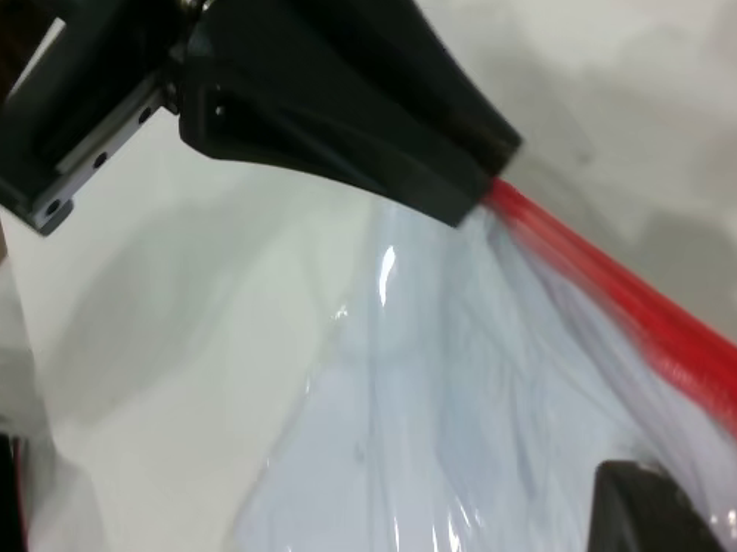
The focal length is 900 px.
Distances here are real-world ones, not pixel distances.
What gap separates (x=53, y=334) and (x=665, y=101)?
17.71 inches

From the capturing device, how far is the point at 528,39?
38.7 centimetres

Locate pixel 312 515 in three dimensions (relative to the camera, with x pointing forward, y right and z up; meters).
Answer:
(0.389, -0.024, -0.104)

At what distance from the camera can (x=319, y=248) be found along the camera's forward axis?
0.44 meters

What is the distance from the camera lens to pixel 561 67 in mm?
368

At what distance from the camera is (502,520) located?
315 millimetres

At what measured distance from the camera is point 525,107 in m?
0.38

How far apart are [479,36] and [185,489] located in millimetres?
267

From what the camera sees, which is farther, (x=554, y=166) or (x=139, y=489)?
(x=139, y=489)

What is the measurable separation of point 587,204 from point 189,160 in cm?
29.8

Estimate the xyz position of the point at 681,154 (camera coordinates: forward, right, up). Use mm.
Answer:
(317, 107, 42)

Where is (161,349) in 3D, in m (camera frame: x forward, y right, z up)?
(0.519, -0.121, -0.043)

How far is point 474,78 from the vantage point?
0.40 metres

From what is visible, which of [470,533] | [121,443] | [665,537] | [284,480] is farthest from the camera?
[121,443]

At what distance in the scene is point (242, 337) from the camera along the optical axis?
1.531 feet

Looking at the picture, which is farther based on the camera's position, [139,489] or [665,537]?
[139,489]

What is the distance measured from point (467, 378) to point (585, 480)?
0.07 meters

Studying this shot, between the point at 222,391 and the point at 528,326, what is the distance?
195 mm

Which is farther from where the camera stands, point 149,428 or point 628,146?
point 149,428

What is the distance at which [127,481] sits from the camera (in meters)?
0.50

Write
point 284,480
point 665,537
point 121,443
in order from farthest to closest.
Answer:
point 121,443
point 284,480
point 665,537

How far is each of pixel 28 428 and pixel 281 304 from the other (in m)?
0.73

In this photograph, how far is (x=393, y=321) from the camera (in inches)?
15.23
